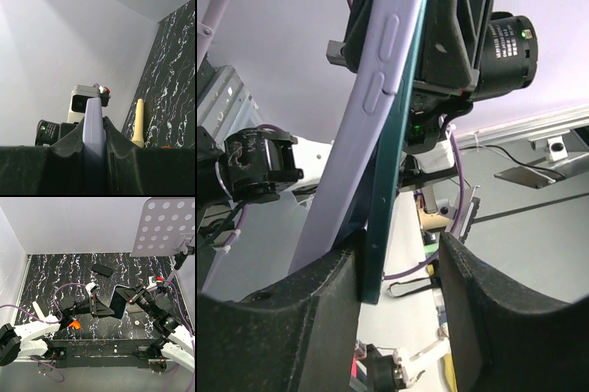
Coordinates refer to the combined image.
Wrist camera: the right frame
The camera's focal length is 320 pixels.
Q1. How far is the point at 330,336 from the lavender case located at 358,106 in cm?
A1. 6.1

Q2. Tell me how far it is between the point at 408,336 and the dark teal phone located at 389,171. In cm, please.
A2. 228.3

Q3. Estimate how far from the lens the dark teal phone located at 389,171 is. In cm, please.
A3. 10.4

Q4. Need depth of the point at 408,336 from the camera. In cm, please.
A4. 216.8

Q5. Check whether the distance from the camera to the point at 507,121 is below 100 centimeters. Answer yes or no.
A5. Yes.

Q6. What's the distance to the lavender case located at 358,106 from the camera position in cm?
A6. 9.0

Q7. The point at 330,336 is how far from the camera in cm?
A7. 7.8

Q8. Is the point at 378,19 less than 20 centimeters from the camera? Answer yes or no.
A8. Yes.

